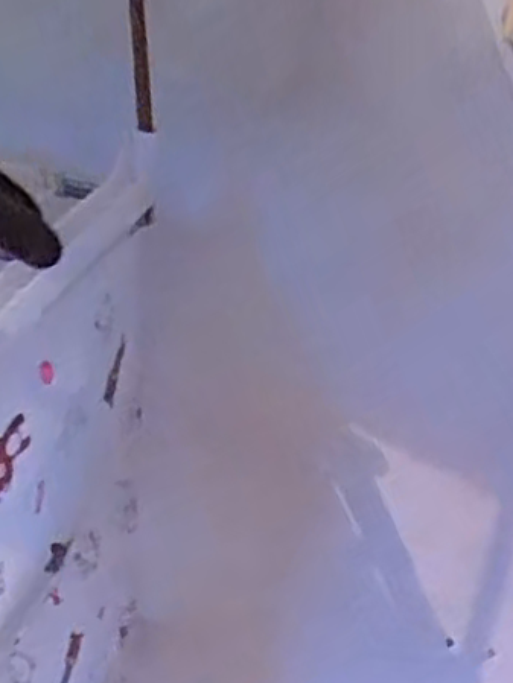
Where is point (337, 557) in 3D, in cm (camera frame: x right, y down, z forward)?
(5.6, 15.0, 66.3)

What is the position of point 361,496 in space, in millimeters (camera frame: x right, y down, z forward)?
(70, 103, 635)

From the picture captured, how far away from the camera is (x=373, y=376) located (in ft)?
2.039

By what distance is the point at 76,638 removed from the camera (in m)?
0.530

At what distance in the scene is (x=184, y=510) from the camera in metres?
0.687

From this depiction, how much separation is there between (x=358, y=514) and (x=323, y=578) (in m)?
0.067

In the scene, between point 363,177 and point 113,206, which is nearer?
point 113,206

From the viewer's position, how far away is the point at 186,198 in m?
0.569

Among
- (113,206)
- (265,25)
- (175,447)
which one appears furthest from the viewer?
(175,447)

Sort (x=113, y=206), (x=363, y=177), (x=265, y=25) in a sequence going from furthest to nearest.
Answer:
(x=363, y=177)
(x=265, y=25)
(x=113, y=206)

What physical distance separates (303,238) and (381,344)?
0.084m

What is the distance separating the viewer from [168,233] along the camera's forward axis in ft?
1.882

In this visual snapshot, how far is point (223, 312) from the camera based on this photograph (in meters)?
0.623

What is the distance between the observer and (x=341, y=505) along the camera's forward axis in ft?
2.116

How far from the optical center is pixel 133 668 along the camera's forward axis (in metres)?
0.738

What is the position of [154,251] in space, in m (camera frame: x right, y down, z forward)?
(-0.059, -0.052, 0.579)

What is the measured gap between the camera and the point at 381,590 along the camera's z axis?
666 mm

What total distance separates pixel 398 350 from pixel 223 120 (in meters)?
0.180

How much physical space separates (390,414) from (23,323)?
0.985ft

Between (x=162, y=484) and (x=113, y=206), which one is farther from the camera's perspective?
(x=162, y=484)

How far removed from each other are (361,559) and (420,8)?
353mm

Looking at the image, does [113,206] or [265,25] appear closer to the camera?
[113,206]
